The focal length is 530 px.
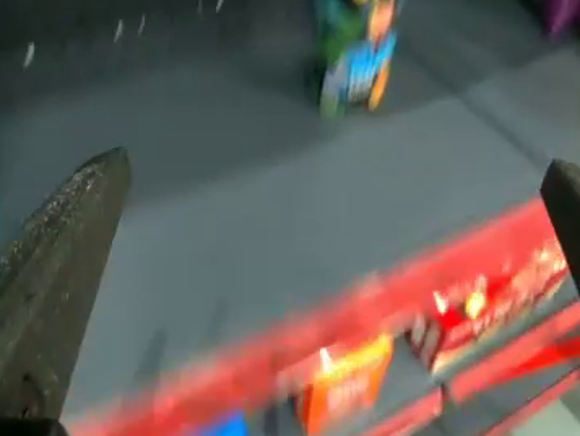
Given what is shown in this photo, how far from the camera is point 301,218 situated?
375 millimetres

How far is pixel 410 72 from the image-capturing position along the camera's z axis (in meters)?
0.482

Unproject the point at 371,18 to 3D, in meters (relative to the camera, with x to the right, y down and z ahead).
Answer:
(0.058, -0.141, 0.371)

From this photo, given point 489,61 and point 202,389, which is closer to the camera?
point 202,389

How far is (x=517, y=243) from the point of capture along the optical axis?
0.377m

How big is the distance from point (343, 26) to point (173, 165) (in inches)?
6.31

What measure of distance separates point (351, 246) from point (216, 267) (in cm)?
9.2

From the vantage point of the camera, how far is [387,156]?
1.367ft

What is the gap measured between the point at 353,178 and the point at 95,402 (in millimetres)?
229

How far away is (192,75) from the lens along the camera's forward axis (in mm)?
460

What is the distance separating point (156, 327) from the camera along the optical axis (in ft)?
1.047

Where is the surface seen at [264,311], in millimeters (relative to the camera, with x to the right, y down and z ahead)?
(-16, 57, 330)

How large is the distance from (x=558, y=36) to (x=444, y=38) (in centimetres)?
12.3

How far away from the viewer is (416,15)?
534mm

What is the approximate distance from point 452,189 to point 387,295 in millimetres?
109

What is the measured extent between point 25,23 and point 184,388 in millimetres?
327

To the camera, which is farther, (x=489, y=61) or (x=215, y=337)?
(x=489, y=61)

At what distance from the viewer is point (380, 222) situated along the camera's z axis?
0.377 metres

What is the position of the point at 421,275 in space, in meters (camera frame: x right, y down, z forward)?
(0.087, 0.038, 0.352)

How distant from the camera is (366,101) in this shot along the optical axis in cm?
43.5
